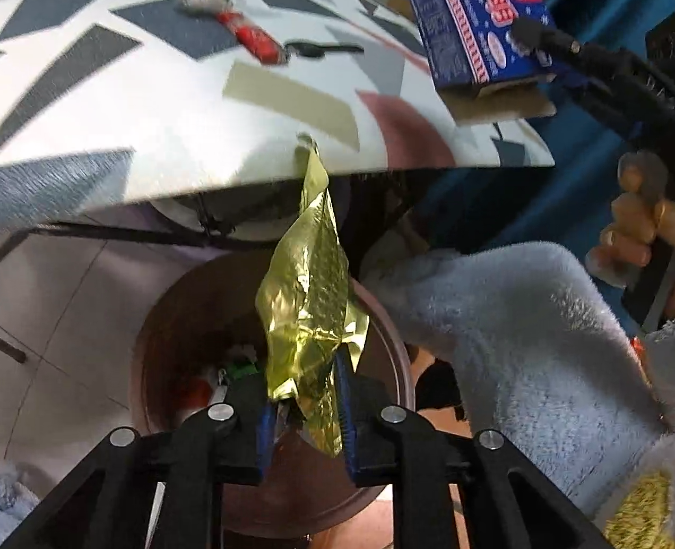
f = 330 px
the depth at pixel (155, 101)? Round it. about 0.13 metres
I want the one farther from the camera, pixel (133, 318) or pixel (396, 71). pixel (133, 318)
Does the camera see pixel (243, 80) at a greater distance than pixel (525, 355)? no
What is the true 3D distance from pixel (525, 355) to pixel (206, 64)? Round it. about 0.38 metres
